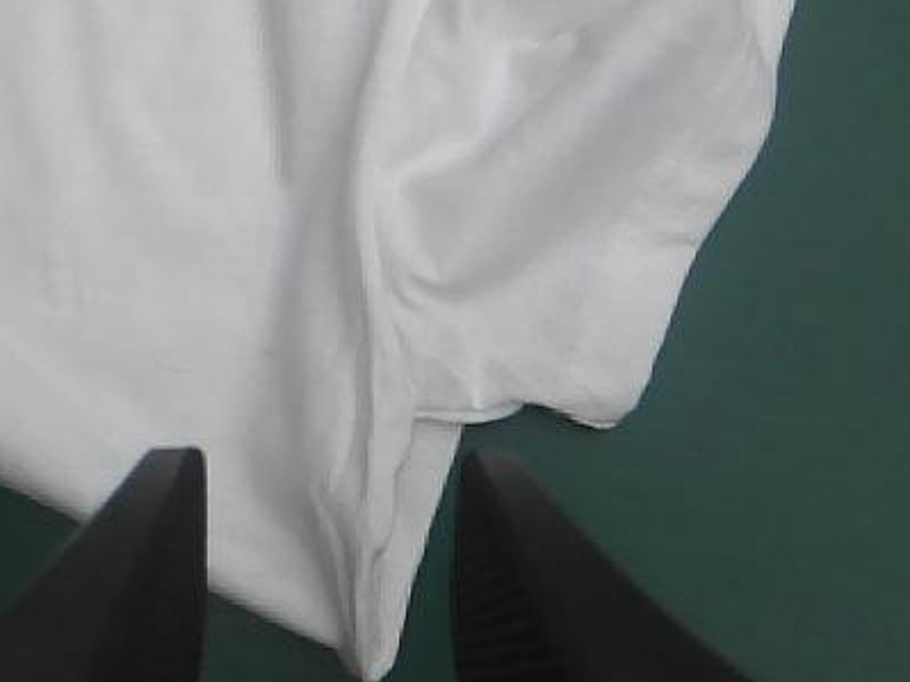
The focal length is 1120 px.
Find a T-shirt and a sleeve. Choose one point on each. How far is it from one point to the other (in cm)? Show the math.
T-shirt: pixel (281, 106), depth ≈ 32.7 cm
Sleeve: pixel (589, 80), depth ≈ 31.0 cm
Difference across the image ≈ 8.5 cm
Depth difference = 32.7 - 31.0 = 1.7 cm
Total distance = √(difference across the image² + depth difference²) = √(8.5² + 1.7²) = 8.7 cm
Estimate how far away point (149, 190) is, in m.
0.325
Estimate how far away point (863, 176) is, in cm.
31.4
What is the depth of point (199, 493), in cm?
11.2
